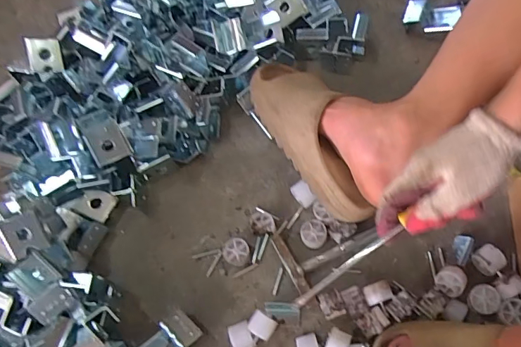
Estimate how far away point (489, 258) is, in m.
0.53
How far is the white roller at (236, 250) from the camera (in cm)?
57.0
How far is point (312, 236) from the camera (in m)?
0.56
